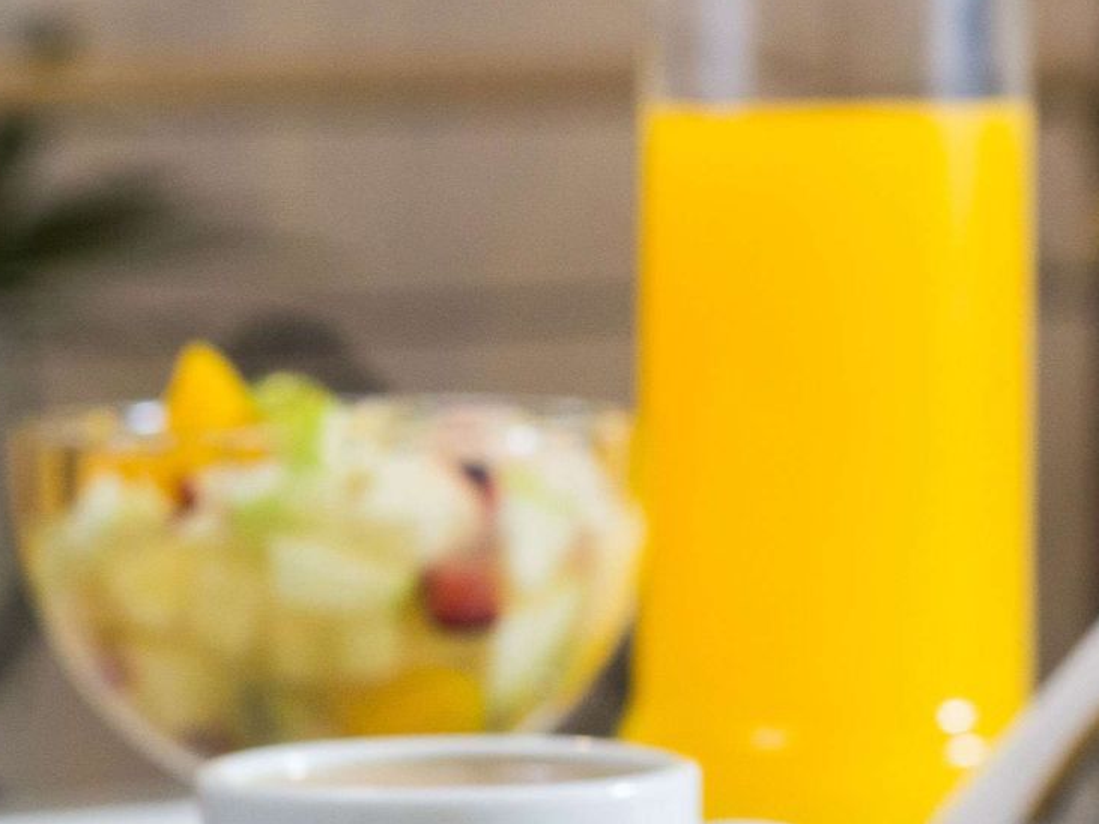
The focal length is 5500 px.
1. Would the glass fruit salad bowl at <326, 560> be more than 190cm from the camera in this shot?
no
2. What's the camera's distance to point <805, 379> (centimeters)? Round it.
around 124cm
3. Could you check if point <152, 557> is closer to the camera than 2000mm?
yes
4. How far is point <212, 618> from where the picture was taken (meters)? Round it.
around 1.13m
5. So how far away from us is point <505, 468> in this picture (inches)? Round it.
around 45in
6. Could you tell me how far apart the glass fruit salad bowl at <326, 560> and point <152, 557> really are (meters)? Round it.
around 0.05m
